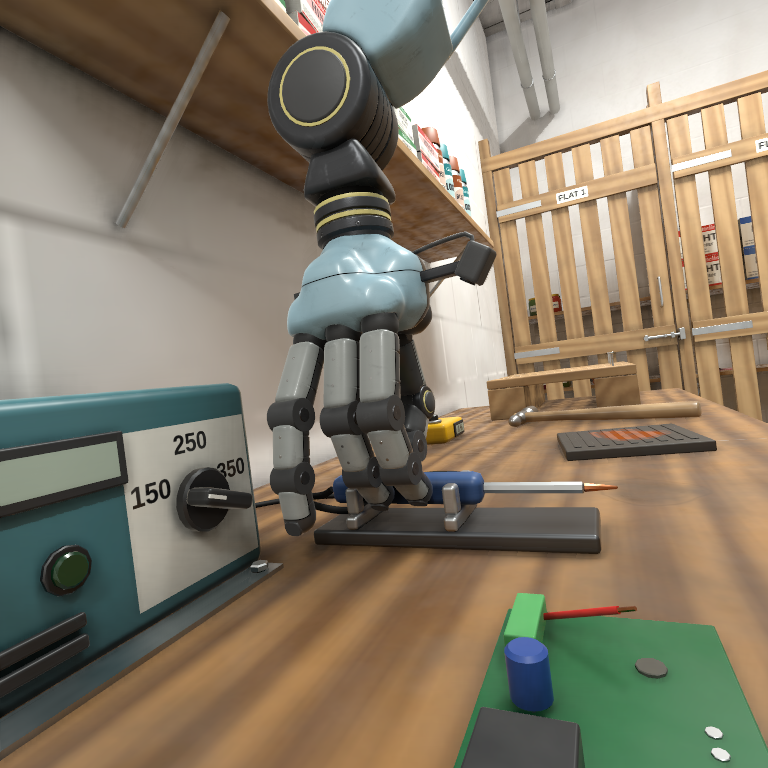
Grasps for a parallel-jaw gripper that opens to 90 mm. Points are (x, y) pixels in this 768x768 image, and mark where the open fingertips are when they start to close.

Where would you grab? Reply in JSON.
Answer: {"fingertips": [[474, 691], [590, 691]]}

